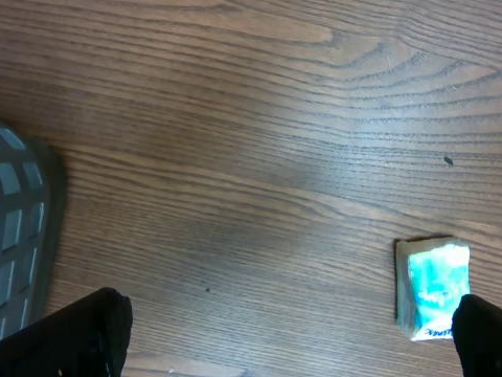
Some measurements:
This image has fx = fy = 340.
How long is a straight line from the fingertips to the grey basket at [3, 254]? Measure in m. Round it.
~0.18 m

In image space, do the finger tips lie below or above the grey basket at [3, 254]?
below

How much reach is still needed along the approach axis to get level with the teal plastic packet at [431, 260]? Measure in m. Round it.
~0.13 m

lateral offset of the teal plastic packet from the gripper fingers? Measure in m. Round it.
right by 0.10 m

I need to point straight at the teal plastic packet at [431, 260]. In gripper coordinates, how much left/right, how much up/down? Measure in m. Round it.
right by 0.10 m and down by 0.08 m

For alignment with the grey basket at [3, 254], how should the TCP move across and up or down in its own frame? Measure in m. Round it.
left by 0.16 m and down by 0.04 m

